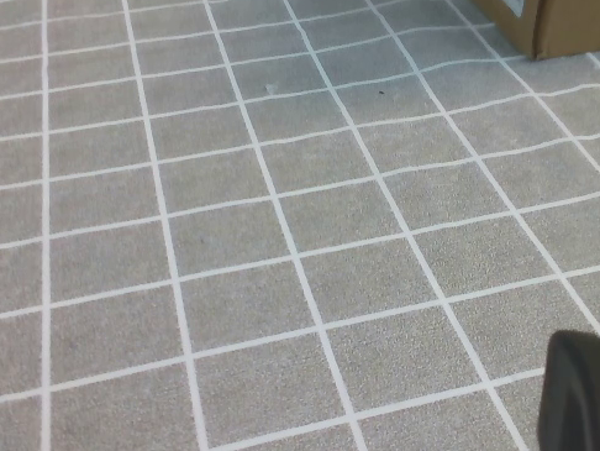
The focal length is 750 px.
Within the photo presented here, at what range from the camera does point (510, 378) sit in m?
0.254

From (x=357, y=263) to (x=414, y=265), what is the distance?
0.074ft

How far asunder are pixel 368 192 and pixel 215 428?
13.2cm

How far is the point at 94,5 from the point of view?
1.549 ft

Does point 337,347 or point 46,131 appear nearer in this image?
point 337,347

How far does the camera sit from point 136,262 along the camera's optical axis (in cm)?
30.2

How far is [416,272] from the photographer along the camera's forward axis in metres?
0.293

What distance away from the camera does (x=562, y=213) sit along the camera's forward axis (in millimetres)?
316

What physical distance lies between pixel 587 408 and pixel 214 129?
0.306 metres

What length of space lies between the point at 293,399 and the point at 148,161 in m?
0.151

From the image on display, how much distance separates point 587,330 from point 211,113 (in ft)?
0.685

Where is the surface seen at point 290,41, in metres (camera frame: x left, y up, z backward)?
(0.005, 0.106, -0.433)

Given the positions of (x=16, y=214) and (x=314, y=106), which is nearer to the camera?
(x=16, y=214)

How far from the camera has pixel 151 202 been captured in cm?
33.0

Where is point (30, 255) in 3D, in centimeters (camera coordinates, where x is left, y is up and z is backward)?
(10.9, -1.2, -30.7)

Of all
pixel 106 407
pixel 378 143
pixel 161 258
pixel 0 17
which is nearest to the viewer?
pixel 106 407

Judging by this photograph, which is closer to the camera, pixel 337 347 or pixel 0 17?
pixel 337 347

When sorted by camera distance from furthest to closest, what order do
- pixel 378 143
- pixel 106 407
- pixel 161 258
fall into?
pixel 378 143 → pixel 161 258 → pixel 106 407

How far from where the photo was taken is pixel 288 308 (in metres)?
0.281

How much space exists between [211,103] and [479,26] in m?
0.168

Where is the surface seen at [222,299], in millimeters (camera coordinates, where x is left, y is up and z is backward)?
(29, -28, -285)

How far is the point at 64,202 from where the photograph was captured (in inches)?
13.06

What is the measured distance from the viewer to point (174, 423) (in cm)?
24.5
